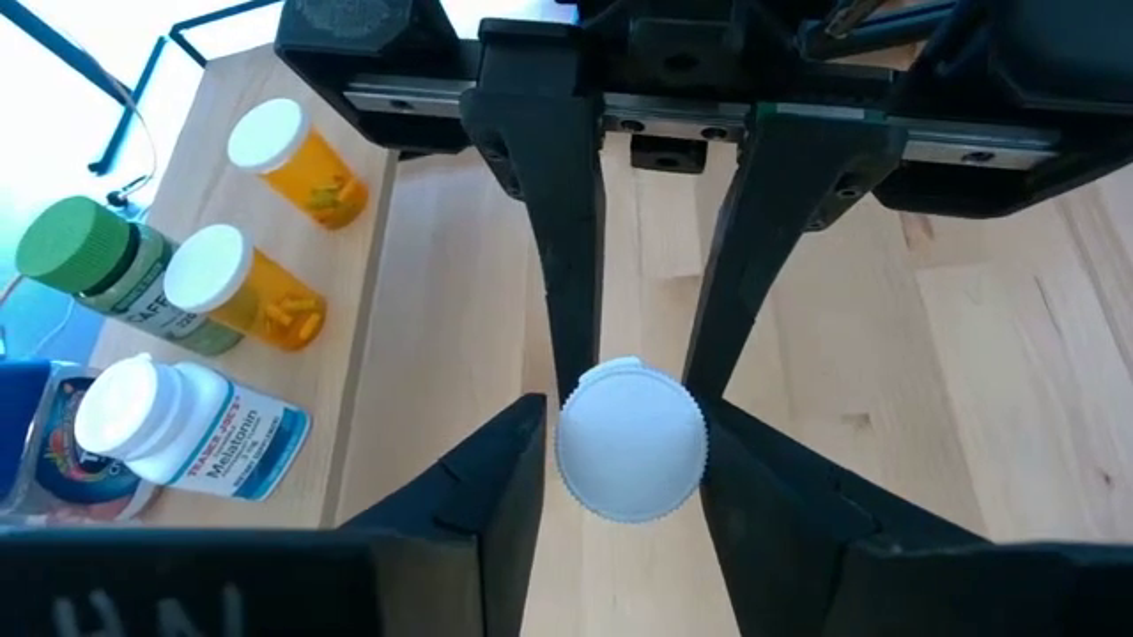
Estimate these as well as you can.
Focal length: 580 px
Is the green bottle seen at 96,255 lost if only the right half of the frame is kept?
yes
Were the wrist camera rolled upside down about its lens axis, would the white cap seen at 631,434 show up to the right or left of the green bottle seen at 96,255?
left
